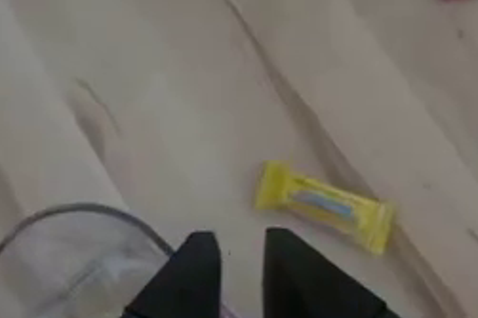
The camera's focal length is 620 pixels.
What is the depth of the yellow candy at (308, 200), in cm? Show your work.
Real size ≈ 5.9 cm
Endpoints: (262, 182), (390, 233)
Size in pixels = √((390 - 262)² + (233 - 182)²) = 138 px
Depth = focal length · real size / size in pixels = 620 · 5.9 / 138 = 26.5 cm
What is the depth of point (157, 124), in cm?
28.9
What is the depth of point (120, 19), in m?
0.300
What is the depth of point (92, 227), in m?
0.283
